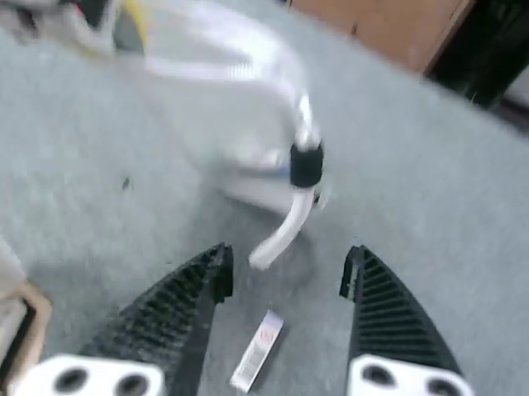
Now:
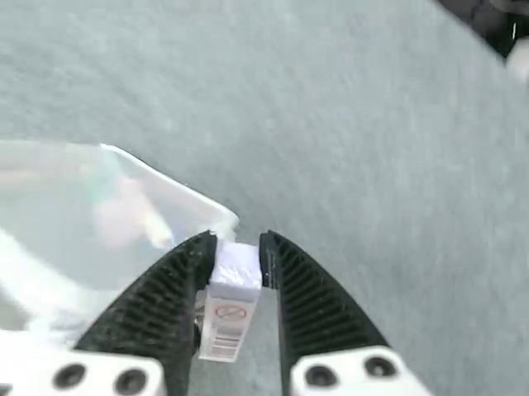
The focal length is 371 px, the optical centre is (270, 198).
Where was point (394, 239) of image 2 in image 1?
[439, 210]
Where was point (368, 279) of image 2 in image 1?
[421, 240]
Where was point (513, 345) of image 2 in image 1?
out of view
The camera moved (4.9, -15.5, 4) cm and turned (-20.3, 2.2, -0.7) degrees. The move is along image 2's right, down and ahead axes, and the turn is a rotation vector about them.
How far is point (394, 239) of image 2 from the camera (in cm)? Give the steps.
Same point in image 1: (439, 210)
Lens distortion: small
Without the rotation = (439, 210) rotated by (20.3, -2.2, 0.7) degrees = (431, 77)
Disparity in y = 77 − 239 = -162 px
Pixels from centre = 77 − 198 = -121 px
Depth = (focal length × move down − pixels from centre × move ahead) / disparity = (371 × (-15.5) − (-121) × 4) / (-162) = (-5750.5 − (-484)) / (-162) = -5266.5 / (-162) = 32.5 cm
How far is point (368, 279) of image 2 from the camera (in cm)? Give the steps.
Same point in image 1: (421, 240)
Lens distortion: small
Without the rotation = (421, 240) rotated by (20.3, -2.2, 0.7) degrees = (408, 109)
Disparity in y = 109 − 279 = -170 px
Pixels from centre = 109 − 198 = -89 px
Depth = (focal length × move down − pixels from centre × move ahead) / disparity = (371 × (-15.5) − (-89) × 4) / (-170) = (-5750.5 − (-356)) / (-170) = -5394.5 / (-170) = 31.7 cm
